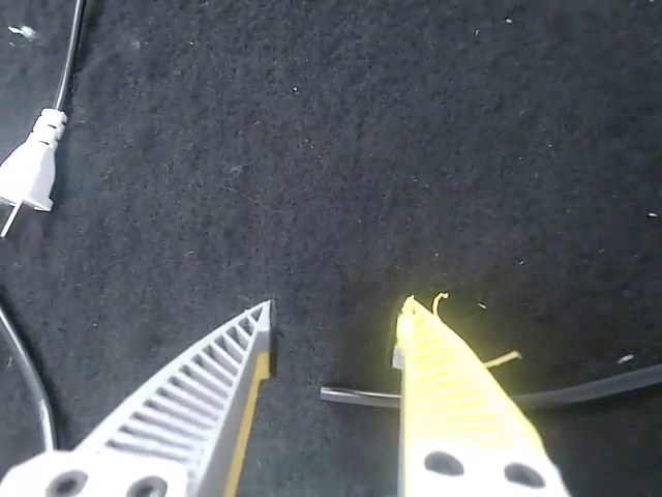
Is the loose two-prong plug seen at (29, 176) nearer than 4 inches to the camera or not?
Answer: no
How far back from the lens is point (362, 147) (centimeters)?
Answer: 15.6
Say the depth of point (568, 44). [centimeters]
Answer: 14.8
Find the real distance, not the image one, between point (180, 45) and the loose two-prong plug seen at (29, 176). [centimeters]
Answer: 7.4
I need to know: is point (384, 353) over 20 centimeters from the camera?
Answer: no
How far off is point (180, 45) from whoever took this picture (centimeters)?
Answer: 18.0
